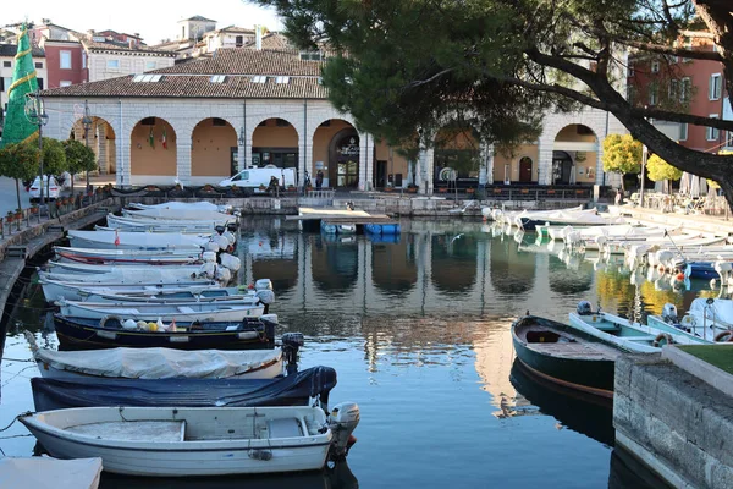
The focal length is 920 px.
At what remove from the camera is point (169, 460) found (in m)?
11.2

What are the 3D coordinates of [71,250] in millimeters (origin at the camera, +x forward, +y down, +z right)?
(25859, 155, -8296)

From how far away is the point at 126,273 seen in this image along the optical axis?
22844 millimetres

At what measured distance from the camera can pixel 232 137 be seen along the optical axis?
53750mm

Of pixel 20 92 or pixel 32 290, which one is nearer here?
pixel 32 290

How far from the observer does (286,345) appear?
15539 millimetres

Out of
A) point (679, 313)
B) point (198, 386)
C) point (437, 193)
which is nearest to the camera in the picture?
point (198, 386)

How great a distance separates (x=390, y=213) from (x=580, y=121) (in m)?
13.3

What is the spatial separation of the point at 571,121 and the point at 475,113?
128ft

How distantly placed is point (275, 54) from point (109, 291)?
37272 millimetres

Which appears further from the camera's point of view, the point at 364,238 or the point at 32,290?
the point at 364,238

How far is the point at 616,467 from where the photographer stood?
12688 mm

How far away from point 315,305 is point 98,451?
1292cm

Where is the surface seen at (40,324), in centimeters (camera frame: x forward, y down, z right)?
(2034, 177, -720)

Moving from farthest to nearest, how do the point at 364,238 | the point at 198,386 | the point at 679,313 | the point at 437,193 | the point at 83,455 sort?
the point at 437,193 > the point at 364,238 > the point at 679,313 > the point at 198,386 > the point at 83,455

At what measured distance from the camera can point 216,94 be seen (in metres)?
50.0

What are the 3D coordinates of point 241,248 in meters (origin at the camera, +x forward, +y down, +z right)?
(34.44, 0.16, -4.69)

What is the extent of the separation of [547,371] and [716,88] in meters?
31.0

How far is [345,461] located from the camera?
41.2 ft

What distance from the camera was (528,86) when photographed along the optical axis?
13031 mm

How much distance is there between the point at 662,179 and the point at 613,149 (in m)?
3.69

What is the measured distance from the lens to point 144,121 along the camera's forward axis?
52.8m

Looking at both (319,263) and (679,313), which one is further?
(319,263)
